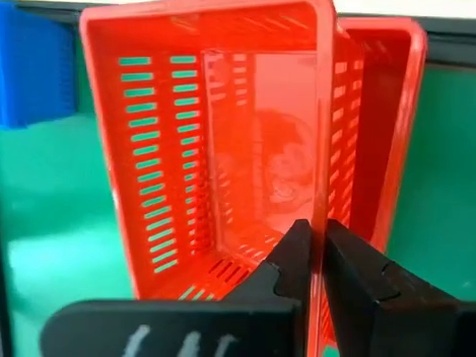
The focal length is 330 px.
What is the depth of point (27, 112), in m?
0.318
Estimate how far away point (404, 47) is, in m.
0.140
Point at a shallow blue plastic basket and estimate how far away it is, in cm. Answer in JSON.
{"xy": [15, 91], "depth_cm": 30.4}
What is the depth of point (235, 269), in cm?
20.5
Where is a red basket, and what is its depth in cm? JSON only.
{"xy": [227, 78], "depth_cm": 17.8}
